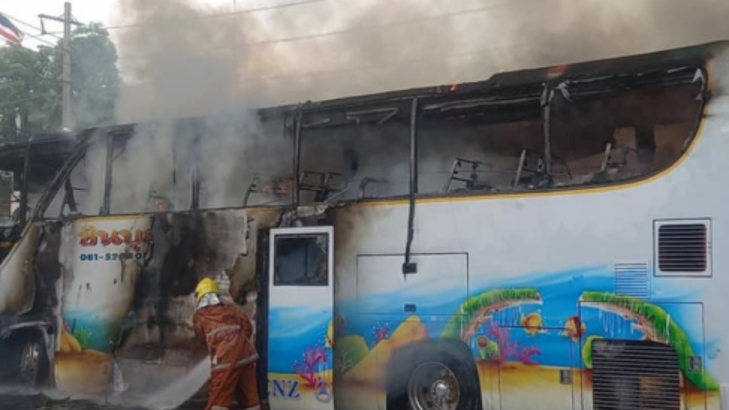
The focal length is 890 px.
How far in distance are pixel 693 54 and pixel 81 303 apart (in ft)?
21.8

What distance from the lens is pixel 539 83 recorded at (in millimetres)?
7013

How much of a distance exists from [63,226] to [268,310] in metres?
2.98

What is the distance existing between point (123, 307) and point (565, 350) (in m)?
4.79

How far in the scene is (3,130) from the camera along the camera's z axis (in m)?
26.3

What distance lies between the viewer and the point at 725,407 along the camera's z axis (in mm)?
5893

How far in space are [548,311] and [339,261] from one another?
2.00 m

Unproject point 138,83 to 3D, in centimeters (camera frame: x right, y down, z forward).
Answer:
(-300, -162, 1196)

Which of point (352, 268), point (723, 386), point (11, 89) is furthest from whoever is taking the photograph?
point (11, 89)

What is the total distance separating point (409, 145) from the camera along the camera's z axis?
7.78 meters

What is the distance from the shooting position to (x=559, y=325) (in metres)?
6.58

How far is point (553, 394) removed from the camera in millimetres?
6586

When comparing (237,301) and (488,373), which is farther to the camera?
(237,301)

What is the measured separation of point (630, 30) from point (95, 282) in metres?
6.40

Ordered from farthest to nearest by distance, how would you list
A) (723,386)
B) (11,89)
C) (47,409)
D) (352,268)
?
1. (11,89)
2. (47,409)
3. (352,268)
4. (723,386)

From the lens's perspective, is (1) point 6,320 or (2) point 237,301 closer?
(2) point 237,301

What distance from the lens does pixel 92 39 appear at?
1864 cm

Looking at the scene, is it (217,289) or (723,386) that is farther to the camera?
(217,289)

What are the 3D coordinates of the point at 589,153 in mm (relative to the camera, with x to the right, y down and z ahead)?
(1818, -418, 7089)

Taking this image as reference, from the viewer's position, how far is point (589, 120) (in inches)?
277

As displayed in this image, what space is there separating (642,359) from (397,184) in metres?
2.63

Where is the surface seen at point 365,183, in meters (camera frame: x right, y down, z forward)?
(0.02, -0.20, 8.01)

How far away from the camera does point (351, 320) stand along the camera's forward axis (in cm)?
772
